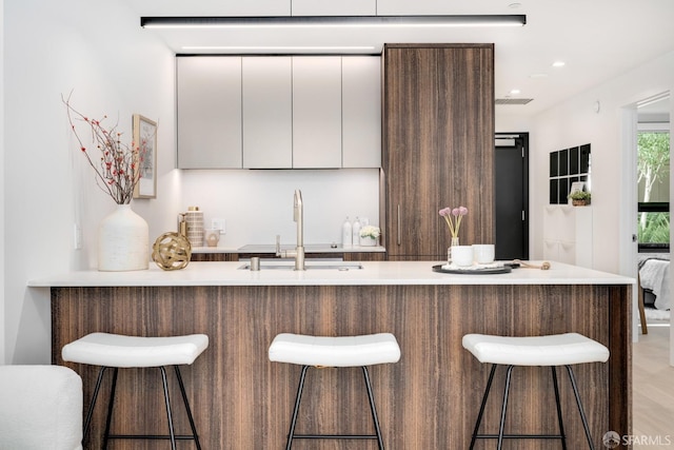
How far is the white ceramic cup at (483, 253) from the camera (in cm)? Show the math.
Edge pixels: (473, 253), (494, 253)
Physical size ≈ 10.1 cm
Size in the image = 494 - 473 = 21 px
Focal length ≈ 570 px
Depth = focal length × physical size / size in the image = 570 × 10.1 / 21 = 274.1 cm
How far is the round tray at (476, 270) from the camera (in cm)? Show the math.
Edge pixels: (432, 269), (511, 270)
Physical size ≈ 36.5 cm
Size in the image = √((511 - 432)² + (270 - 269)²) = 79 px
Depth = focal length × physical size / size in the image = 570 × 36.5 / 79 = 263.4 cm
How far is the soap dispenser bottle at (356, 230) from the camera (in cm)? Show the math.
Edge pixels: (356, 216), (356, 247)
Physical size ≈ 25.8 cm
Size in the image = 247 - 216 = 31 px
Depth = focal length × physical size / size in the image = 570 × 25.8 / 31 = 474.4 cm
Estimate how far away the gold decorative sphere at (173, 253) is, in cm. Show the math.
Edge pixels: (151, 251), (191, 251)
Physical size ≈ 19.8 cm
Size in the image = 191 - 151 = 40 px
Depth = focal length × physical size / size in the image = 570 × 19.8 / 40 = 282.1 cm
